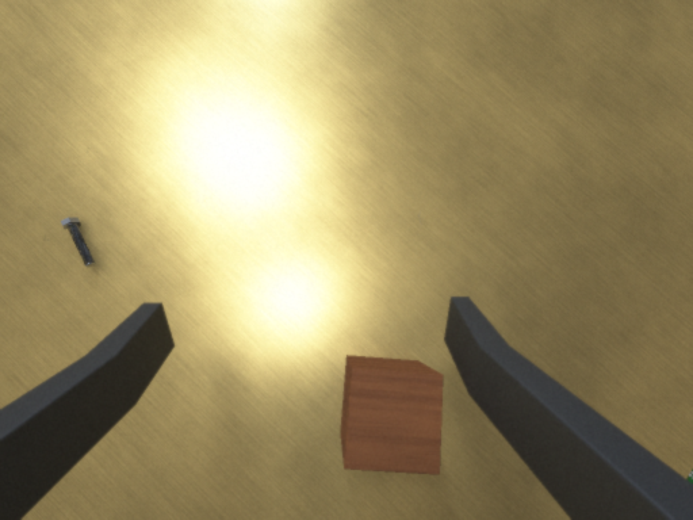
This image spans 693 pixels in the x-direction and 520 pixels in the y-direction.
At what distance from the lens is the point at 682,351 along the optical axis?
0.16 metres

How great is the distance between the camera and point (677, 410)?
0.15m

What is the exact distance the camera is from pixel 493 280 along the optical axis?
0.16m

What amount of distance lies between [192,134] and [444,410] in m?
0.17

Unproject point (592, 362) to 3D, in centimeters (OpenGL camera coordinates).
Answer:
(11.6, -4.8, -15.3)

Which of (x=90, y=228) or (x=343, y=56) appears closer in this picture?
(x=90, y=228)

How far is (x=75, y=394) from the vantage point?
72 mm

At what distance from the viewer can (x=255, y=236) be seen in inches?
5.98

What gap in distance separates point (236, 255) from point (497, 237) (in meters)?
0.13

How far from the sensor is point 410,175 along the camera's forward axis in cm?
16.1

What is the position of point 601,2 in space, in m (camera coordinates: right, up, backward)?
(0.145, 0.146, -0.184)

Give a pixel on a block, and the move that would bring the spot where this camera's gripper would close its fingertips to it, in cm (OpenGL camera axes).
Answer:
[391, 416], offset (2.8, -3.4, -0.6)

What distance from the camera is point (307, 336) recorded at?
0.15m

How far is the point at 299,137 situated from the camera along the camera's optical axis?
0.16m

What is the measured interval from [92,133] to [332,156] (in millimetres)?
115

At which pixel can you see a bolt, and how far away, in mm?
[79,240], 142 mm

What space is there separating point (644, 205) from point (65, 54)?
0.30 m

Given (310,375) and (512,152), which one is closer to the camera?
(310,375)
